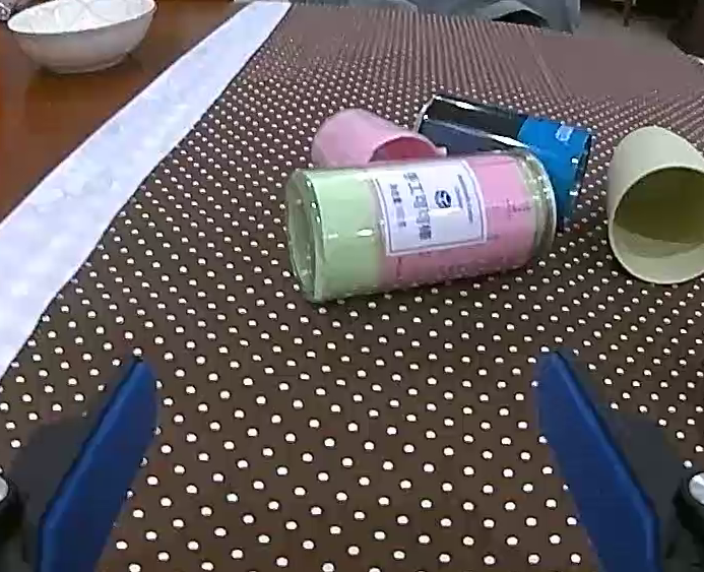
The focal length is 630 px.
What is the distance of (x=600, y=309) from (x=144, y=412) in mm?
285

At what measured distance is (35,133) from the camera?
465 mm

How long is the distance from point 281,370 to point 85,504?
0.201 metres

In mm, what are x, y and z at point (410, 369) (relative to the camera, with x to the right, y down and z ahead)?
(27, 39, 291)

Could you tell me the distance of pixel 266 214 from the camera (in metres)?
0.388

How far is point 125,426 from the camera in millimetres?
102

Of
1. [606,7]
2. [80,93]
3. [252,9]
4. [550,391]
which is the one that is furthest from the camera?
[606,7]

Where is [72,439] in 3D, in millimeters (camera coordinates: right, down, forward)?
(-44, 25, 90)

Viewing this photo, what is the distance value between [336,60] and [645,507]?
61.8 cm

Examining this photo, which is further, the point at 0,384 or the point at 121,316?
the point at 121,316

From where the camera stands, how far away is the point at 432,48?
2.232 feet

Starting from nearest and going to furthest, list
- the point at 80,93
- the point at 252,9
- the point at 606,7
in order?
the point at 80,93 < the point at 252,9 < the point at 606,7

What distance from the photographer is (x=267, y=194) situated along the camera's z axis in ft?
1.340

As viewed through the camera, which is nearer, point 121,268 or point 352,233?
point 352,233

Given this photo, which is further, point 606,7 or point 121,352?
point 606,7

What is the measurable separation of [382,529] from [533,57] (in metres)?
0.630

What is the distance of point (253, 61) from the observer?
0.617 meters

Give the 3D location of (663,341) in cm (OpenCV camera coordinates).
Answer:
(16.9, 3.5, 31.2)

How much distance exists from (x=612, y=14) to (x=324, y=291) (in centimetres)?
454.2

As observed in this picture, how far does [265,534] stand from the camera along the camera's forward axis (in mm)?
217

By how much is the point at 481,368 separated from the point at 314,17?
2.050 feet

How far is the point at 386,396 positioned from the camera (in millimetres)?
275

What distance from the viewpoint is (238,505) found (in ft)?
0.744
